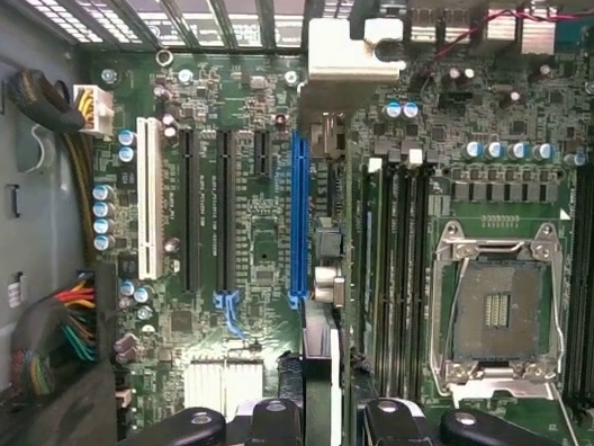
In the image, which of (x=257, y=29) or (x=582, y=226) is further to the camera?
(x=582, y=226)

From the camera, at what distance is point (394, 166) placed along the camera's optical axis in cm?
23.6

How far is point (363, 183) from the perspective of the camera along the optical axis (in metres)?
0.248

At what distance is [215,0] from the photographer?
18.2cm

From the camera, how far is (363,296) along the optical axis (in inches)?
9.92

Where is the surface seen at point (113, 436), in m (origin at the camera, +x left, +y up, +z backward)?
(0.095, -0.110, -0.224)

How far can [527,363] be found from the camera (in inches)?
10.05

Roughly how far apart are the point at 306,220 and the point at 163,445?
170 millimetres

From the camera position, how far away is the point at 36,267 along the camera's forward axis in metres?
0.205

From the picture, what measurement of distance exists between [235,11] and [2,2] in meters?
0.093

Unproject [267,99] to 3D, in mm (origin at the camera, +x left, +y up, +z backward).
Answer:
(16, 68, -246)

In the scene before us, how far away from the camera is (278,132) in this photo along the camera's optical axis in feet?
0.812

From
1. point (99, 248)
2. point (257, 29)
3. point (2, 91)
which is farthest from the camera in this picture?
point (99, 248)

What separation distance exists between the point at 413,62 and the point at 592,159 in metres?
0.112

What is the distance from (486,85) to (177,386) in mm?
246

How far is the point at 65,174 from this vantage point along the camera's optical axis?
0.232 m

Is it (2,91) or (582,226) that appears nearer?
(2,91)
